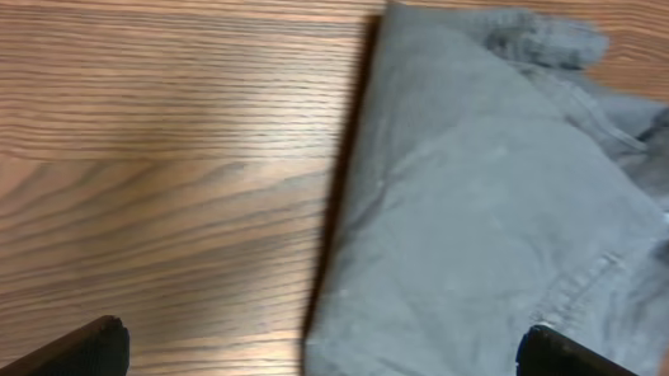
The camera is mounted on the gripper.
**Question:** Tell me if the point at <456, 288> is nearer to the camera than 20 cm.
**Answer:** No.

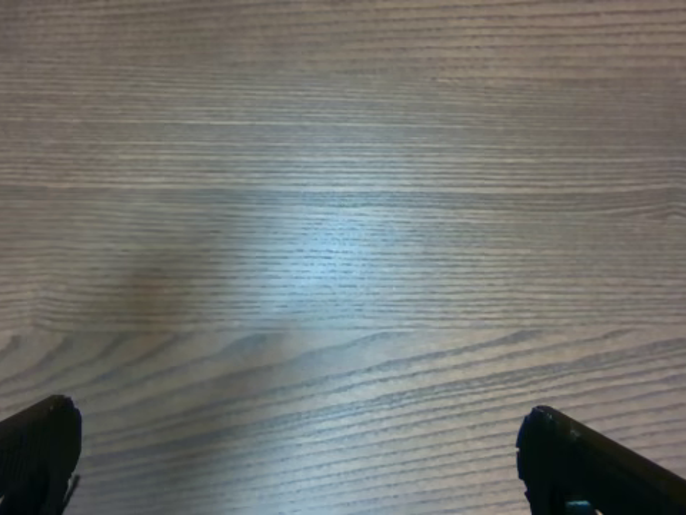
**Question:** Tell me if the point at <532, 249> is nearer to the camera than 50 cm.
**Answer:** Yes.

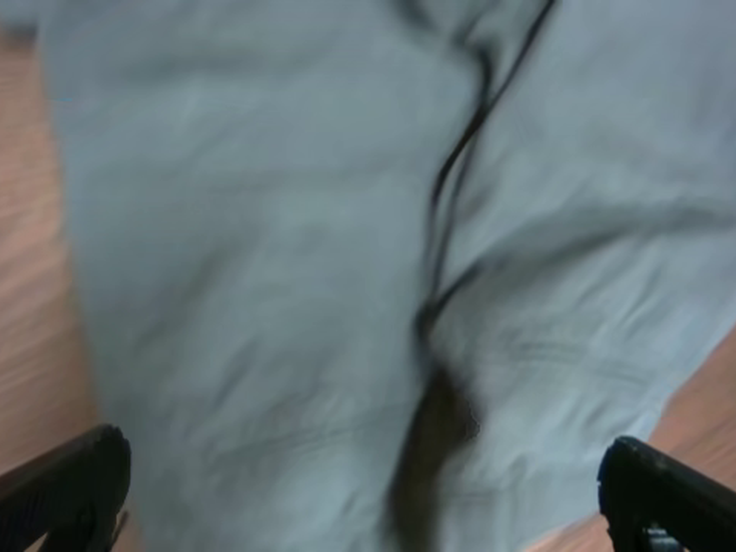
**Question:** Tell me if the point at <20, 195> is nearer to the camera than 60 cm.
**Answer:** Yes.

